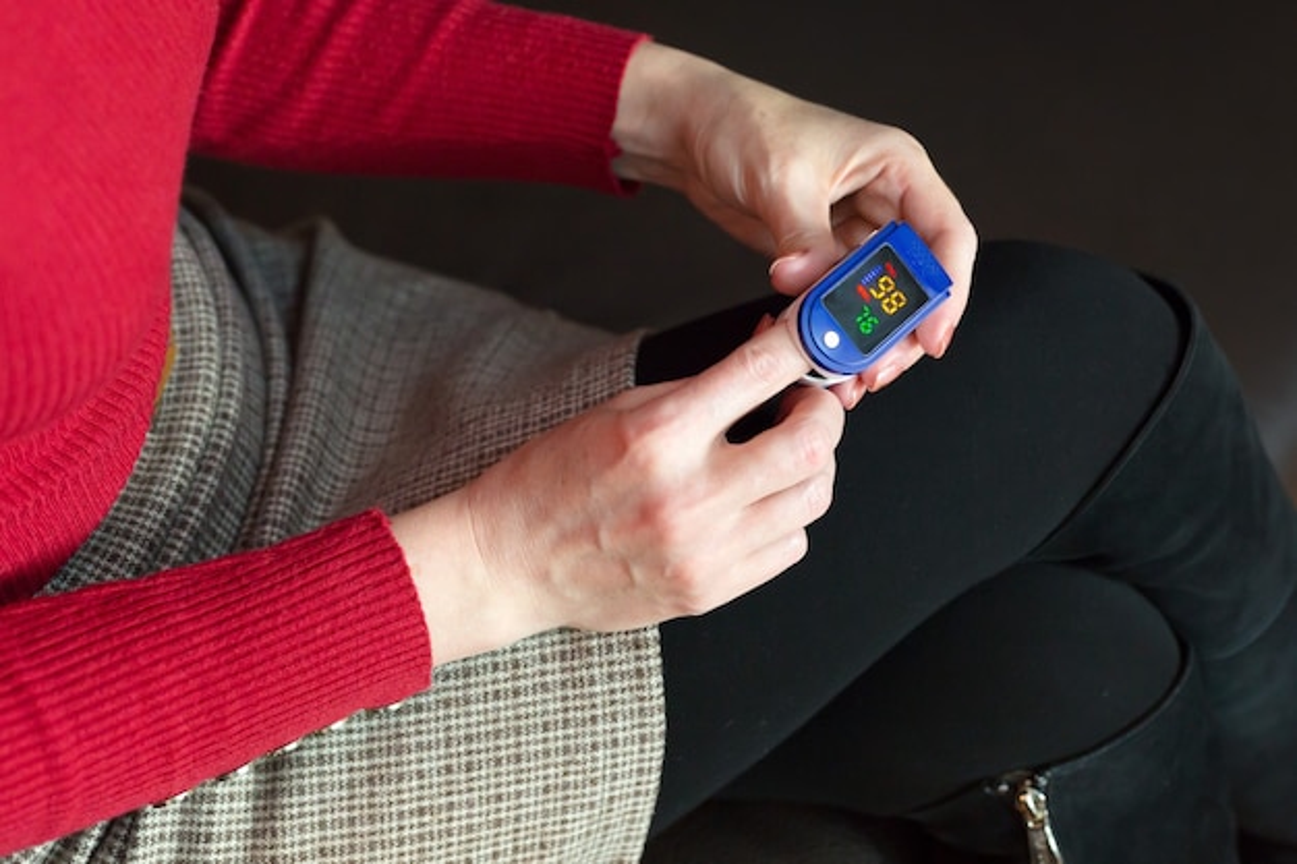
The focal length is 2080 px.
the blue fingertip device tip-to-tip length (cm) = 5
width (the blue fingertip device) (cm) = 3
